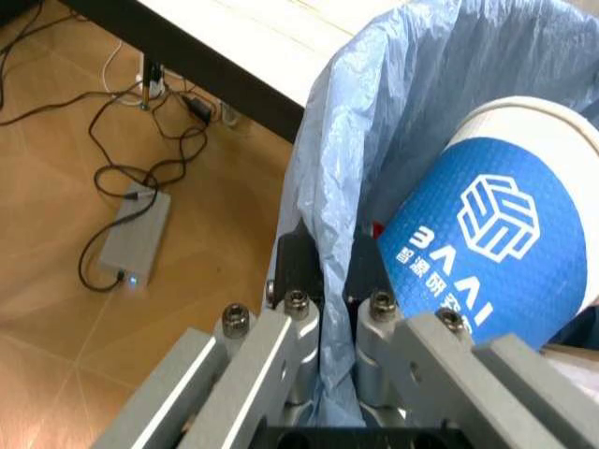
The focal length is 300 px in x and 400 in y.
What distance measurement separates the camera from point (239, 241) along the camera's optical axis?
3.722ft

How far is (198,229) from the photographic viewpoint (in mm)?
1087

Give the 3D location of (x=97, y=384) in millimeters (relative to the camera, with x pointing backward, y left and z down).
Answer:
(-764, 507, 299)

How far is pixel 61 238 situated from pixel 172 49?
0.858 meters

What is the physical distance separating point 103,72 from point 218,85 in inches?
49.26

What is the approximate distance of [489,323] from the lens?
0.106m

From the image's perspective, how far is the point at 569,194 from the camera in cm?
11.3

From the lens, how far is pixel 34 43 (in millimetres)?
1157

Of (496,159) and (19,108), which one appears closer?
(496,159)

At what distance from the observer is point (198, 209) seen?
1129mm

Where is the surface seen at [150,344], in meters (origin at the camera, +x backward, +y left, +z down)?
(-0.854, 0.417, 0.248)

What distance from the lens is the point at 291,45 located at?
30.8 cm

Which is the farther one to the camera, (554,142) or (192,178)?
(192,178)

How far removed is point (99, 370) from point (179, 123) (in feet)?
2.592

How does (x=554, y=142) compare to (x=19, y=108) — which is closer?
(x=554, y=142)

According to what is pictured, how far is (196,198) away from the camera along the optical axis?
3.752 feet

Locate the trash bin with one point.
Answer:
(374, 123)

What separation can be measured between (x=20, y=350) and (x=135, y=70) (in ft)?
3.076
